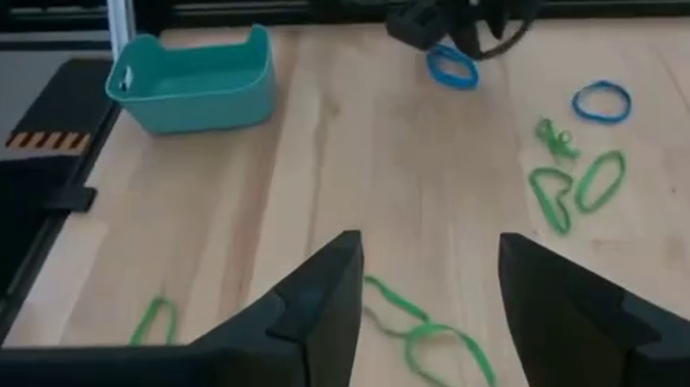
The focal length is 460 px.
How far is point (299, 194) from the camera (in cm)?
41.8
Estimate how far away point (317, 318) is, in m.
0.065
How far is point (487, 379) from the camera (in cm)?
31.9
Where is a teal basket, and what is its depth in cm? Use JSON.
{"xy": [200, 80], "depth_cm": 51.0}
